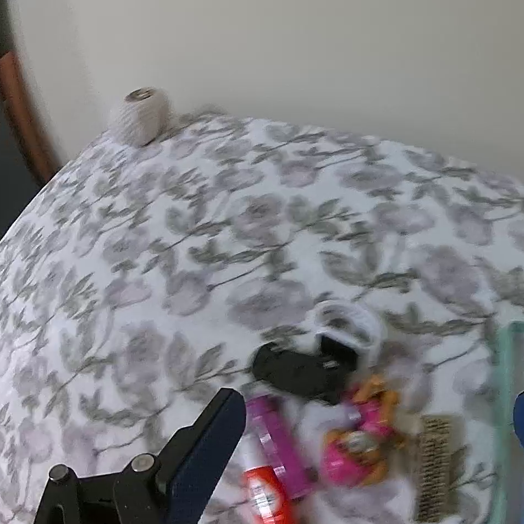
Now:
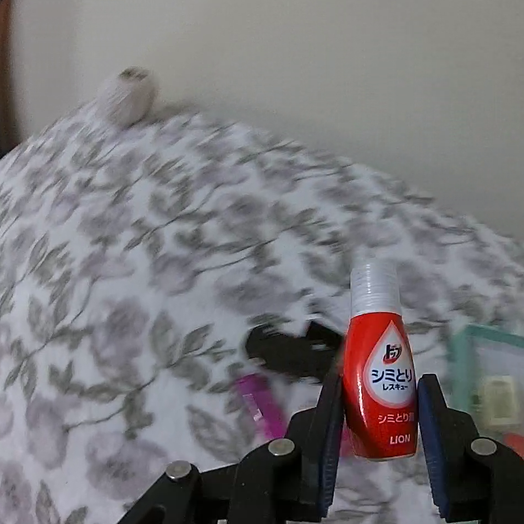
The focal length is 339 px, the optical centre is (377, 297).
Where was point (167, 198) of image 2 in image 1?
[183, 212]
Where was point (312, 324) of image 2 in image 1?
[322, 338]
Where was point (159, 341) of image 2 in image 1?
[174, 365]
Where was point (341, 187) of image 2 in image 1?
[367, 170]
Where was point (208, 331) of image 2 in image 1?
[220, 350]
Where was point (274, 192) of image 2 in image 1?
[292, 187]
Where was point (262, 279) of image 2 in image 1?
[276, 287]
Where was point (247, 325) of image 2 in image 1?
[259, 341]
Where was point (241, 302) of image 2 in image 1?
[254, 316]
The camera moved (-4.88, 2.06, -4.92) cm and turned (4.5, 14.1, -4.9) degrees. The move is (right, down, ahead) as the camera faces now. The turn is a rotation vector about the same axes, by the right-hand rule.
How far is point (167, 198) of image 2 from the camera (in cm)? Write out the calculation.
Match in image 1: (183, 212)
Lens distortion: too large to triangulate
Depth by eye ≈ 33.7 cm
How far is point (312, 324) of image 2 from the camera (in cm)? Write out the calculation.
Match in image 1: (322, 338)
Lens distortion: small
With the camera's turn undone = (322, 338) rotated by (-4.5, -14.1, 4.9) degrees = (225, 361)
Disparity in x = 225 − 312 = -87 px
Pixels from centre = 225 − 377 = -152 px
Depth = (focal length × move right − pixels from centre × move ahead) ÷ disparity = (339 × (-4.88) − (-152) × (-4.92)) ÷ (-87) = (-1654.32 − 747.84) ÷ (-87) = -2402.16 ÷ (-87) = 27.6 cm
